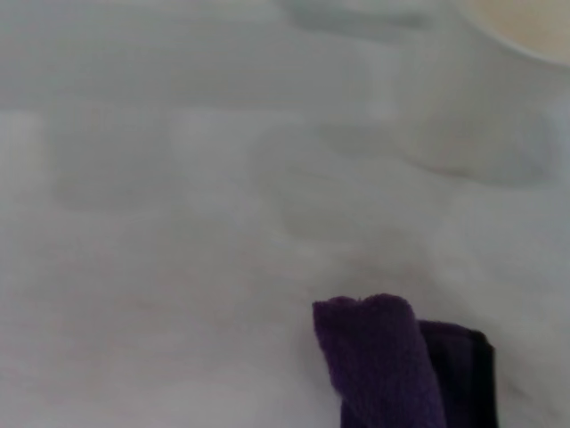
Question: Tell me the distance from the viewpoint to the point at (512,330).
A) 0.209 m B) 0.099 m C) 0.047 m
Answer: A

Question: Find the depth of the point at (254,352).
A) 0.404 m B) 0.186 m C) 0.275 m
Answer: B

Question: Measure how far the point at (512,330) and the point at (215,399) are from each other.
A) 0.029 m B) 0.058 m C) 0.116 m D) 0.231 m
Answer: C

